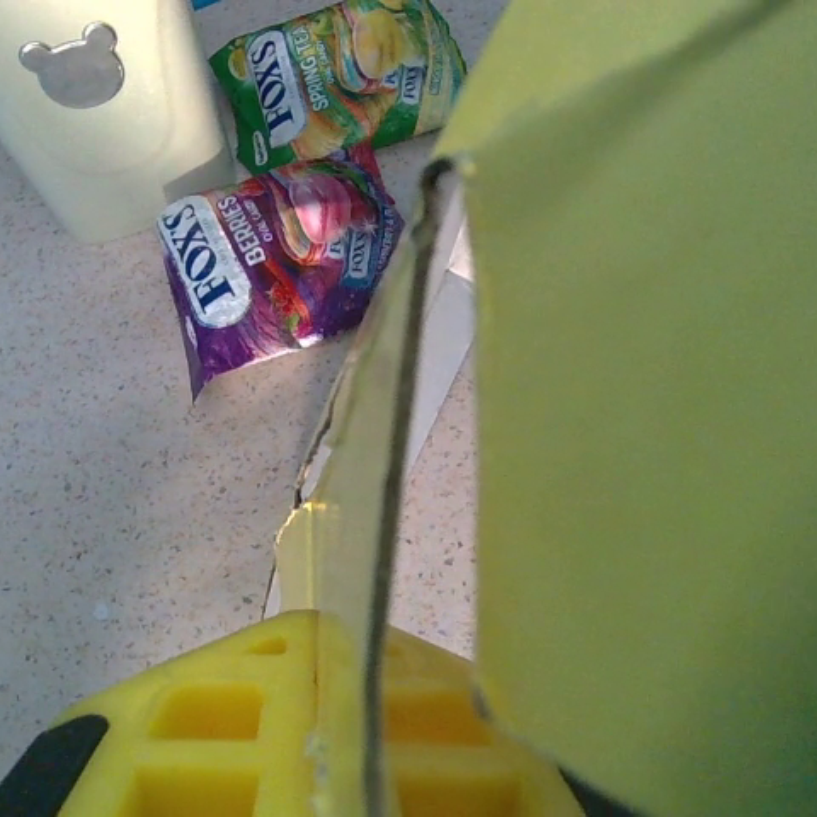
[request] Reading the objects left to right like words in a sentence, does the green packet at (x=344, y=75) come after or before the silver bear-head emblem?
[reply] after
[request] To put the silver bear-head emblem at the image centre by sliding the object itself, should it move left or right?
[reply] right
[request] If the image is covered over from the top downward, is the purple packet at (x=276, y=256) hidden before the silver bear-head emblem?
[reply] no
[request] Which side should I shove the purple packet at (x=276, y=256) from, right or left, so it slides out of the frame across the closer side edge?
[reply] right
